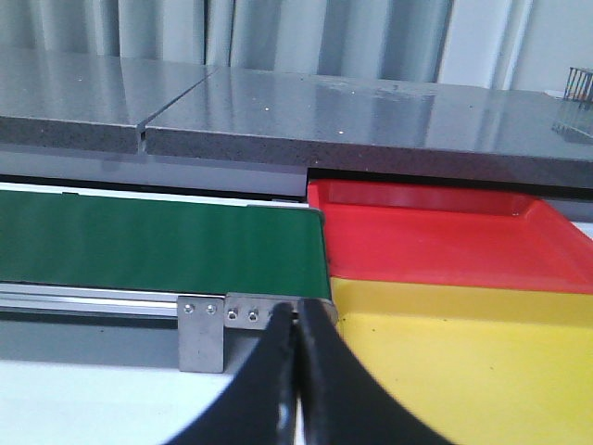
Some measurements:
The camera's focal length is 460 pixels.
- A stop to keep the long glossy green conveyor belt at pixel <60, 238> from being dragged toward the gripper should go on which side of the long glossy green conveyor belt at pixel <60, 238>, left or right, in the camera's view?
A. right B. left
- A. right
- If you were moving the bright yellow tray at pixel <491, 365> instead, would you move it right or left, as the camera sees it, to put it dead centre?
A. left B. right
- A. left
